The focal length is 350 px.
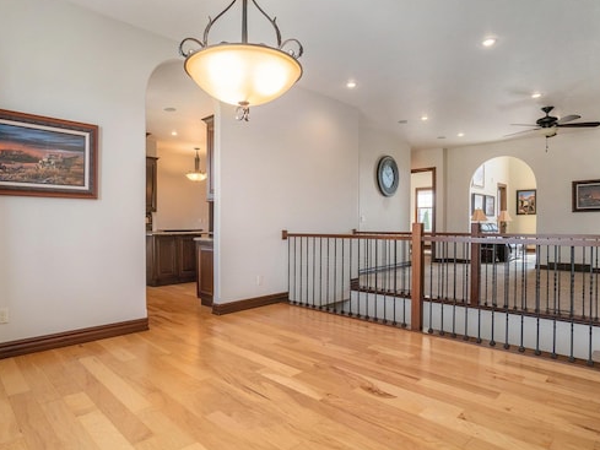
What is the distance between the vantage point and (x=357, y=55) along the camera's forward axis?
4.11m

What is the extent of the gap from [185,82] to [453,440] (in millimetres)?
4690

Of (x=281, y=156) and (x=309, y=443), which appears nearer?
(x=309, y=443)

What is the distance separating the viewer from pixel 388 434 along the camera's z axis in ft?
5.67

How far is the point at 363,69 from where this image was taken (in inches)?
176

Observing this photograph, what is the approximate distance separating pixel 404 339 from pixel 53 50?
13.1 feet

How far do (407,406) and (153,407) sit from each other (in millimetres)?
1460

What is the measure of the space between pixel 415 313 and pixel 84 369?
292 centimetres

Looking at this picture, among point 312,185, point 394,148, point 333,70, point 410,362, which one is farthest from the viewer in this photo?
point 394,148

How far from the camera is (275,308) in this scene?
446 cm

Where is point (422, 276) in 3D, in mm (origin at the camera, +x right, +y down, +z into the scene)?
(1264, 535, 3611)

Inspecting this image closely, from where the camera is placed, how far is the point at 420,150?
9481 millimetres

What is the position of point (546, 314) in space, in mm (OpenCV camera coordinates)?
(2731, 996, 3873)

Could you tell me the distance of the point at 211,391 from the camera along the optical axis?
2.20m

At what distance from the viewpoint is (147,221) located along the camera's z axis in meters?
7.48

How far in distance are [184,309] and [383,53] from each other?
389 cm

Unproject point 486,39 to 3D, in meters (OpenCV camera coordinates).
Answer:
(1.94, -1.92, 3.71)

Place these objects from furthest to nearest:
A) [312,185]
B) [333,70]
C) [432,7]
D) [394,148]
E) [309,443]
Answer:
[394,148], [312,185], [333,70], [432,7], [309,443]

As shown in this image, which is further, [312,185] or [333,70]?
[312,185]

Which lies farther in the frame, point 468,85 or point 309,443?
point 468,85

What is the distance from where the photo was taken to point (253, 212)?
14.7ft

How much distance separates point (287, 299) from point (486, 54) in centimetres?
387

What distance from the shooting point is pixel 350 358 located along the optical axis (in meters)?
2.75
